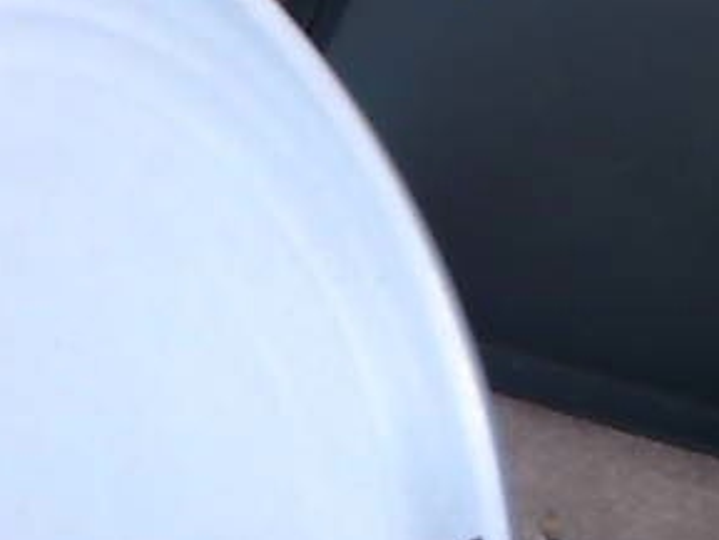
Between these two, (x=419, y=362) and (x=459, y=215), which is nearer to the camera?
(x=419, y=362)

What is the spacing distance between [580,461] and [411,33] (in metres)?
0.166

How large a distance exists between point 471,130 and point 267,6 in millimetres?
250

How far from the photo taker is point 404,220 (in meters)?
0.120

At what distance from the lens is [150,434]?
16.8 centimetres

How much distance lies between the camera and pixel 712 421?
0.305 metres

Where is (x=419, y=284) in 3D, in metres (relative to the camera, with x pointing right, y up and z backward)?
(0.006, -0.002, -0.119)

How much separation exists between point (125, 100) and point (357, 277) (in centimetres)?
4.2

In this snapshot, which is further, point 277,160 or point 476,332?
point 476,332

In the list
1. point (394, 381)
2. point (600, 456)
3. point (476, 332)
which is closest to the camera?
point (394, 381)

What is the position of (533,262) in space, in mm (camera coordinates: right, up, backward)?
(54, 3, -348)

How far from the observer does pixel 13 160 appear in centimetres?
17.2

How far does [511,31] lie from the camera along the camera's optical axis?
38.5 cm

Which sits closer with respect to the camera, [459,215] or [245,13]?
[245,13]

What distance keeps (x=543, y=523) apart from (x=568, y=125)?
130 mm

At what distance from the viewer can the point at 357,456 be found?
150 millimetres

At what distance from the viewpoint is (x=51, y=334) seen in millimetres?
174

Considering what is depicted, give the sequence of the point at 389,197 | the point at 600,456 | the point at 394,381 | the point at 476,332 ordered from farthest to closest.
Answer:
the point at 476,332, the point at 600,456, the point at 394,381, the point at 389,197

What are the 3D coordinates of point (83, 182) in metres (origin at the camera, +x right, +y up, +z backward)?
(-0.038, 0.012, -0.166)

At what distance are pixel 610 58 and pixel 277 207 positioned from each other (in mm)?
244

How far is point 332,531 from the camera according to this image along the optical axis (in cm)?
15.3

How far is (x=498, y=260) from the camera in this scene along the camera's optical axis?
0.353 m

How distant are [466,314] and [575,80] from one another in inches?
3.42
